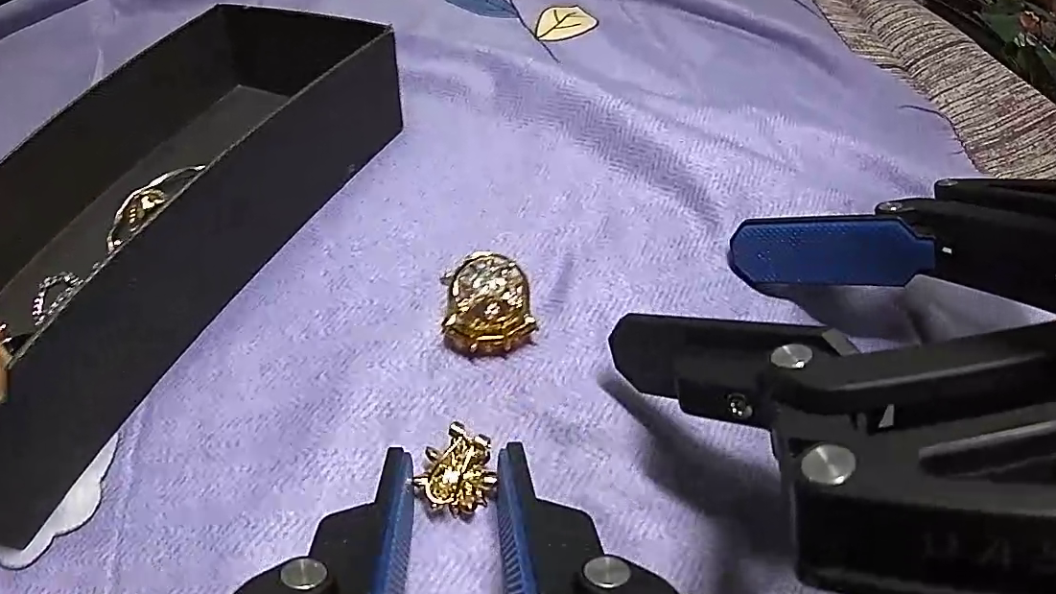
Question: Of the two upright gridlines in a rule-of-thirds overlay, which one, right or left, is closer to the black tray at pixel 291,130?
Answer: left

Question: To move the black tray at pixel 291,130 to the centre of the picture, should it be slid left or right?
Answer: right

